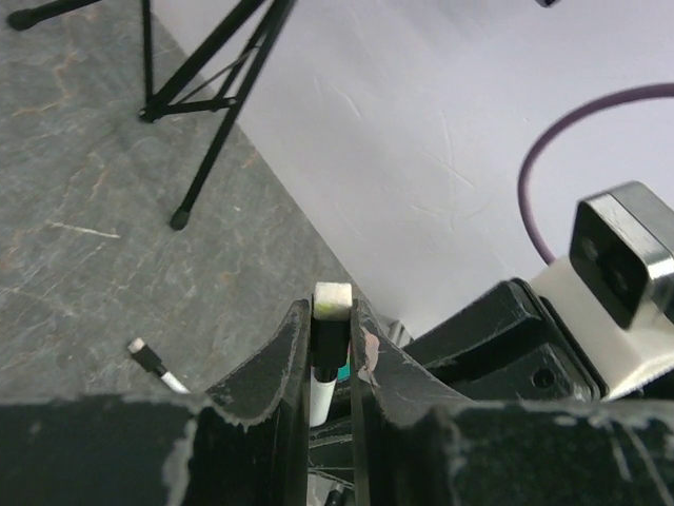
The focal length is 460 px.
the spot at <163, 385> distance from lens ... 42.5 centimetres
the spot at <669, 350> distance from lens ... 16.3 centimetres
straight-line distance the spot at <550, 120> to the spot at <669, 350> ... 56.2 centimetres
the spot at <266, 173> observed depth ... 74.6 centimetres
the spot at <1, 256> ↔ the spot at <163, 385> distance ... 17.4 centimetres
